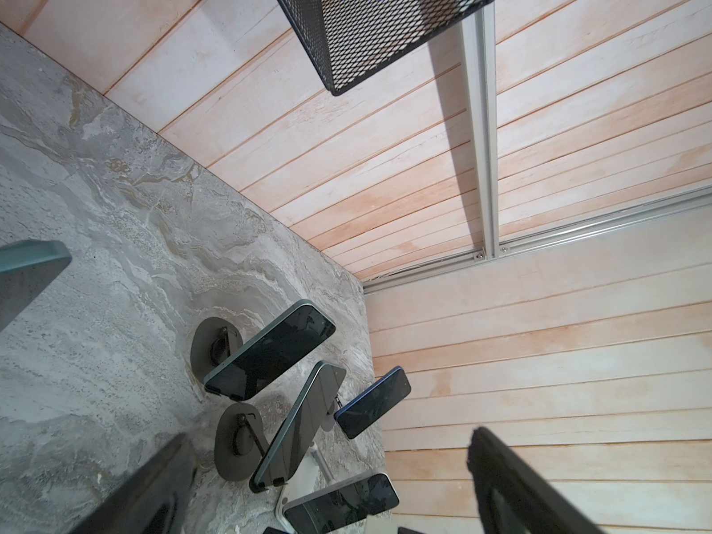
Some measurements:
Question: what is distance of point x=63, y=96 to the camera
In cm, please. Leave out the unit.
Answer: 27.5

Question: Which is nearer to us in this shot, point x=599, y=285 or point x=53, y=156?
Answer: point x=53, y=156

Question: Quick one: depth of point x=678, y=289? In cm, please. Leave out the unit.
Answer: 72.1

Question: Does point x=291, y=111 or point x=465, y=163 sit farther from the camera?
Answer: point x=465, y=163

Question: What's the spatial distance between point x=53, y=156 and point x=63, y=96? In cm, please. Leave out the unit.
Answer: 6.7

